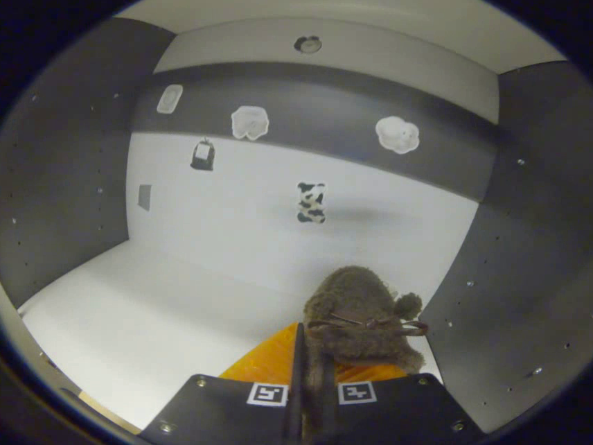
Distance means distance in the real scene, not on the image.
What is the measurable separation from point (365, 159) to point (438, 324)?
0.815 ft

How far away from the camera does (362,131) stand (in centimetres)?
20.7

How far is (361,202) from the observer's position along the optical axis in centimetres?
23.4

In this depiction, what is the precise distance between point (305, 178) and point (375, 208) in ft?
0.283

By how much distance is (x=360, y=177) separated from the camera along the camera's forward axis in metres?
0.225

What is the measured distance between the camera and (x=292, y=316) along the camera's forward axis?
10.21 inches

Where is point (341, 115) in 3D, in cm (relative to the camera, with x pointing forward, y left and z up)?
(20.5, -4.5, 12.8)

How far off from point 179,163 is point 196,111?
80 mm

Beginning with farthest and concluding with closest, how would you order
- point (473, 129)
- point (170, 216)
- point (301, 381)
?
point (170, 216) → point (473, 129) → point (301, 381)

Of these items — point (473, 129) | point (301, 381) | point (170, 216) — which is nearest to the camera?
point (301, 381)

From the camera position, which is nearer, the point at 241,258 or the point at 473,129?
the point at 473,129

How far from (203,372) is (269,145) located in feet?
0.885

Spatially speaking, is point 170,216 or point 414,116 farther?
point 170,216

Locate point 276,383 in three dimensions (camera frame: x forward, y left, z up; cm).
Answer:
(6.7, 1.0, -7.4)

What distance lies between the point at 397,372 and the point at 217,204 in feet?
0.857

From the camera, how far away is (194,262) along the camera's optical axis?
302mm

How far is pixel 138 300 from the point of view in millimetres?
210

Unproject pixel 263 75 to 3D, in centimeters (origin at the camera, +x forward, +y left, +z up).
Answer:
(20.0, 4.2, 19.2)

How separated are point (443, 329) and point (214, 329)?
0.892ft

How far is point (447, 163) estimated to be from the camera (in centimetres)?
19.9

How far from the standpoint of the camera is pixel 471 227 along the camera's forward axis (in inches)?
8.37

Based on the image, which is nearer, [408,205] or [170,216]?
[408,205]

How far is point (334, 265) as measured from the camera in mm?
265
